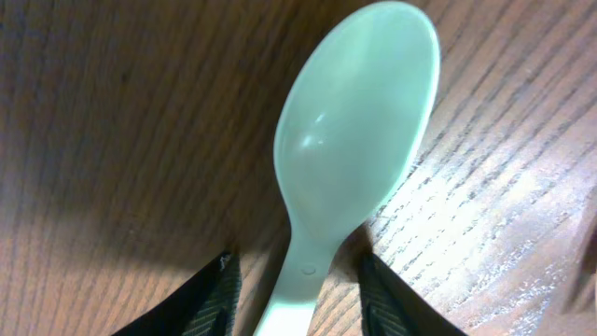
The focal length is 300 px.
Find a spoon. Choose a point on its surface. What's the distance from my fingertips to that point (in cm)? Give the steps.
Where the fingertips would meet: pixel (295, 278), depth ≈ 9.5 cm
Spoon: pixel (359, 104), depth ≈ 6.9 cm
Forward = object depth − fingertip depth = 6.9 − 9.5 = -2.6 cm
Right of the fingertips ≈ 1.5 cm
Down from the fingertips ≈ -4.9 cm
Distance = √(forward² + right² + down²) = √((-2.6)² + 1.5² + (-4.9)²) = 5.7 cm
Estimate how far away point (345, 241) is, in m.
0.093
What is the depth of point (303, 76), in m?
0.068
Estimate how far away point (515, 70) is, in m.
0.072
